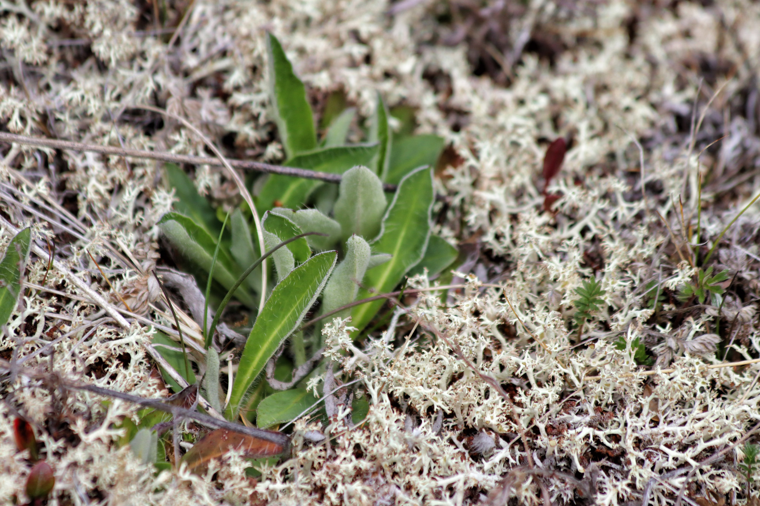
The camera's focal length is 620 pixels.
Prompt: How wide is the elongated green leaf at (398,240), for grasping purposes?
Response: 0.5 inches.

Prompt: Guess the length of the dark red leaf at (553,160).
Response: 0.6 inches.

Prompt: the dark red leaf at (553,160), width
Response: 0.2 inches.

Prompt: Measure the serrated green leaflet at (279,321) for me, longest side.
[A] 2.5 inches [B] 1.7 inches [C] 3.7 inches
Response: [B] 1.7 inches

Prompt: which one is more distant the small green seedling at (705,287) or the dark red leaf at (553,160)
[A] the dark red leaf [B] the small green seedling
Response: [A] the dark red leaf

Prompt: Not the length, the width: how wide is the serrated green leaflet at (279,321)?
Response: 0.3 inches.

Prompt: How far do you reckon the dark red leaf at (553,160) is from the small green seedling at (705,287)?
[A] 8.6 inches [B] 2.2 inches [C] 4.3 inches
Response: [B] 2.2 inches

